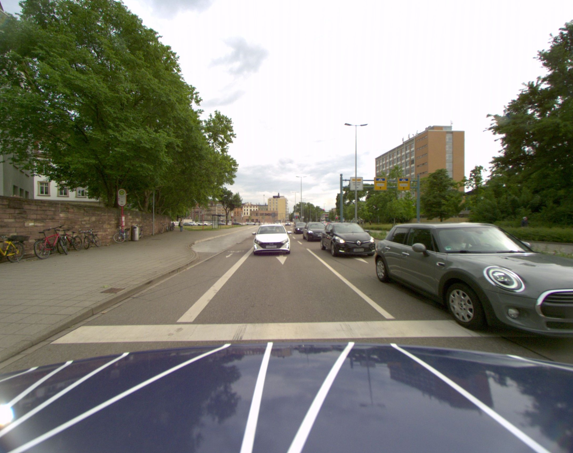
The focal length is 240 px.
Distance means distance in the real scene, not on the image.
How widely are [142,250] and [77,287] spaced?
23.9 ft

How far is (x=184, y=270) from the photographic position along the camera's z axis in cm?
804

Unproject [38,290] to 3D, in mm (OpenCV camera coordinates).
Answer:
(-5737, 1474, 5165)

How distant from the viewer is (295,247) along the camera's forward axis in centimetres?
1519

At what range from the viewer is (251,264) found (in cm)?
938

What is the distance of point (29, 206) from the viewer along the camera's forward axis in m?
8.45

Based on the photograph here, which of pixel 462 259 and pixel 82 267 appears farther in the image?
pixel 82 267

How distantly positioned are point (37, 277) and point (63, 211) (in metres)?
5.50

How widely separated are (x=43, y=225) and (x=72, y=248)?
1586 millimetres

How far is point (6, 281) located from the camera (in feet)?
19.0

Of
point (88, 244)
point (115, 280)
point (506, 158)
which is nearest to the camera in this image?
point (115, 280)

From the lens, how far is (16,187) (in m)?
17.6

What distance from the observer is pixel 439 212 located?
46226 mm

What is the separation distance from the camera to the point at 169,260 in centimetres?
959

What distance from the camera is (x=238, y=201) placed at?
68.7m

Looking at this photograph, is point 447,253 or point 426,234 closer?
point 426,234

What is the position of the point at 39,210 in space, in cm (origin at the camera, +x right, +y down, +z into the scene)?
(-992, -65, 894)

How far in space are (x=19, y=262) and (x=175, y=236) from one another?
14375 mm

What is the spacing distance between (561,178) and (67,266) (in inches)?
1535

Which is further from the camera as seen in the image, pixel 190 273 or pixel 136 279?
pixel 190 273

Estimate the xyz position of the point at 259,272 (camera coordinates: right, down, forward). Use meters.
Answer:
(-0.92, 1.51, 7.90)

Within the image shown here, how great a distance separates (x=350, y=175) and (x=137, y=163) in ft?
86.6

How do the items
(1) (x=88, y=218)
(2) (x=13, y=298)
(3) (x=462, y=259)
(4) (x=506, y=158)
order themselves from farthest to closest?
(4) (x=506, y=158) > (1) (x=88, y=218) > (2) (x=13, y=298) > (3) (x=462, y=259)
